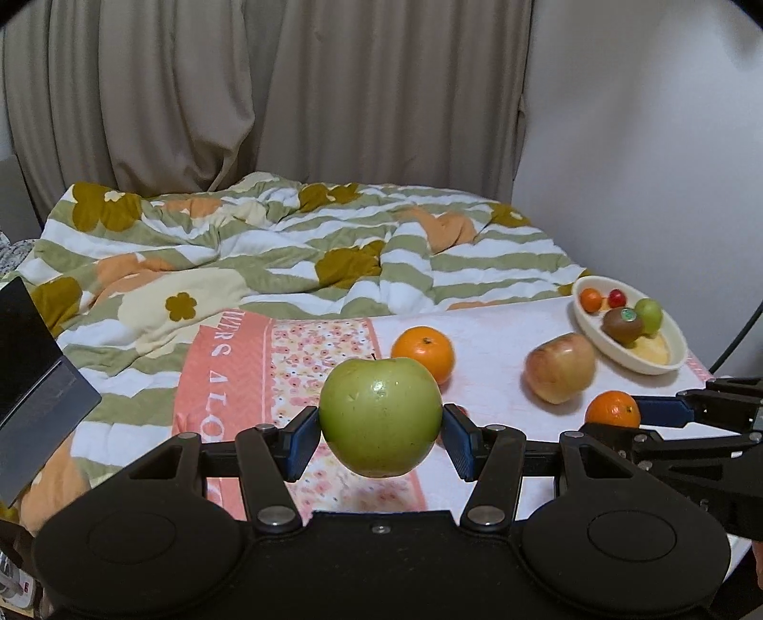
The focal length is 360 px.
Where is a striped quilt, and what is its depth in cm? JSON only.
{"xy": [123, 276], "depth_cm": 66.3}
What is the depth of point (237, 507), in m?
0.221
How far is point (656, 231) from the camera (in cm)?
78.5
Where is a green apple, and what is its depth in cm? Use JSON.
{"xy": [380, 409], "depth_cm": 12.6}
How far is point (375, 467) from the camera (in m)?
0.129
